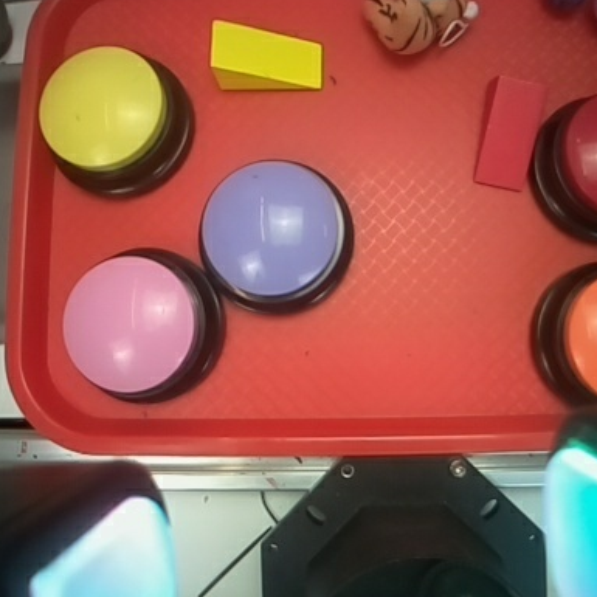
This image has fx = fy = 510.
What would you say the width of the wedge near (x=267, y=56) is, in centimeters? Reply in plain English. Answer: Width-wise, the wedge near (x=267, y=56) comes in at 3.3cm.
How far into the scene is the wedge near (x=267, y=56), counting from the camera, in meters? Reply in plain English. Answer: From the lens, the wedge near (x=267, y=56) is about 0.284m away.
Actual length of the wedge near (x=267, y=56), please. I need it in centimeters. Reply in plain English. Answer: Tip to tip, the wedge near (x=267, y=56) measures about 6.3cm.
